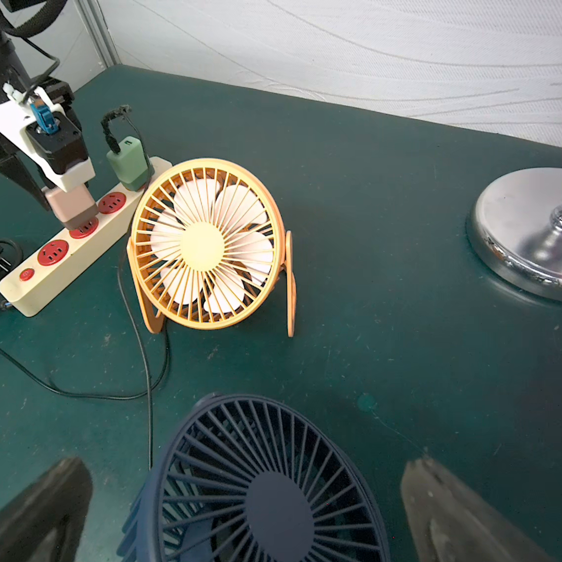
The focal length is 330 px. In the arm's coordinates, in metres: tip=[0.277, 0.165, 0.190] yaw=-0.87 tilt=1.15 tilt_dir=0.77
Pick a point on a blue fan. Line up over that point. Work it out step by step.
Blue fan: pixel (253, 511)
Where the gripper would land: (261, 518)
Error right in the image ≈ -0.004 m
Error up in the image ≈ 0.003 m
Image right, in the arm's axes = (cos(yaw), sin(yaw)) = (cos(-0.87), sin(-0.87)) = (0.645, -0.764)
Image up, in the arm's axes = (-sin(yaw), cos(yaw)) = (0.764, 0.645)
Move = error right × image right + error up × image up = -0.004 × (0.645, -0.764) + 0.003 × (0.764, 0.645) = (0.000, 0.005) m
Target = tip + move = (0.277, 0.165) + (0.000, 0.005) = (0.277, 0.170) m
Length of the move = √(0.000² + 0.005²) = 0.005 m
Lined up already (within 0.02 m)? 0.005 < 0.02, so yes
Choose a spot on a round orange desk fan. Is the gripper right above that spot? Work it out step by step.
Round orange desk fan: pixel (211, 241)
Where the gripper would land: (261, 518)
Error right in the image ≈ -0.037 m
Error up in the image ≈ 0.190 m
Image right, in the arm's axes = (cos(yaw), sin(yaw)) = (cos(-0.87), sin(-0.87)) = (0.645, -0.764)
Image up, in the arm's axes = (-sin(yaw), cos(yaw)) = (0.764, 0.645)
Move = error right × image right + error up × image up = -0.037 × (0.645, -0.764) + 0.190 × (0.764, 0.645) = (0.121, 0.151) m
Target = tip + move = (0.277, 0.165) + (0.121, 0.151) = (0.398, 0.316) m
Length of the move = √(0.121² + 0.151²) = 0.193 m
Lined up (within 0.02 m)? 0.193 ≥ 0.02, so no
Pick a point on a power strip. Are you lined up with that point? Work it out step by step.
Power strip: pixel (49, 270)
Where the gripper would land: (261, 518)
Error right in the image ≈ -0.240 m
Error up in the image ≈ 0.233 m
Image right, in the arm's axes = (cos(yaw), sin(yaw)) = (cos(-0.87), sin(-0.87)) = (0.645, -0.764)
Image up, in the arm's axes = (-sin(yaw), cos(yaw)) = (0.764, 0.645)
Move = error right × image right + error up × image up = -0.240 × (0.645, -0.764) + 0.233 × (0.764, 0.645) = (0.023, 0.334) m
Target = tip + move = (0.277, 0.165) + (0.023, 0.334) = (0.300, 0.499) m
Length of the move = √(0.023² + 0.334²) = 0.335 m
Lined up (within 0.02 m)? 0.335 ≥ 0.02, so no
